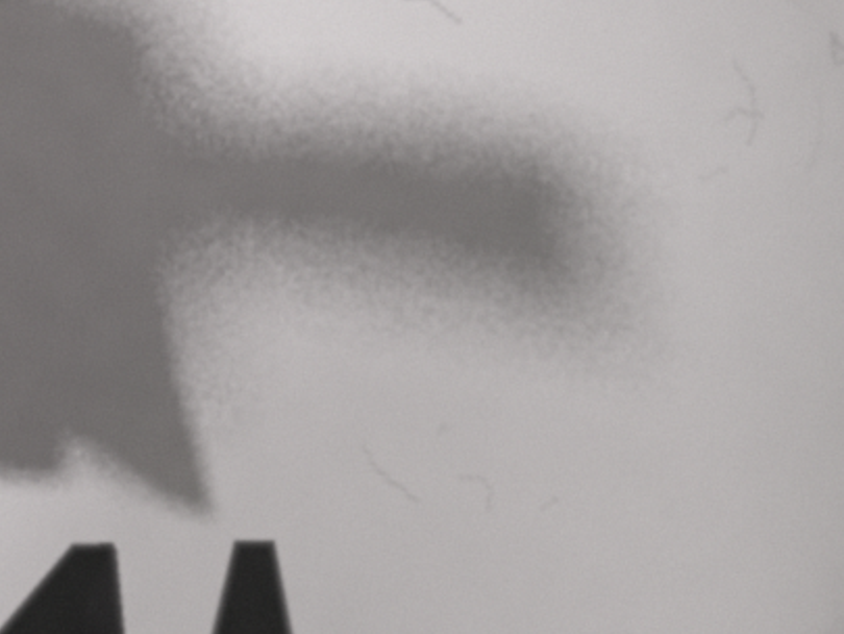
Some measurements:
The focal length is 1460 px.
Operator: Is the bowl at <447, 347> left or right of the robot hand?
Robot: right
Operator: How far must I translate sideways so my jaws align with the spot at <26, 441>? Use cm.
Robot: 1.7 centimetres to the left
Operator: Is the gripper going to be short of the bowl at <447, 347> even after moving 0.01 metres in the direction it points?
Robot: yes
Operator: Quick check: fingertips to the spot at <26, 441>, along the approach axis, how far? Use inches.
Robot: roughly 1.0 inches
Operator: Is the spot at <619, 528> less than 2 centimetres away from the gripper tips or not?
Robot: no
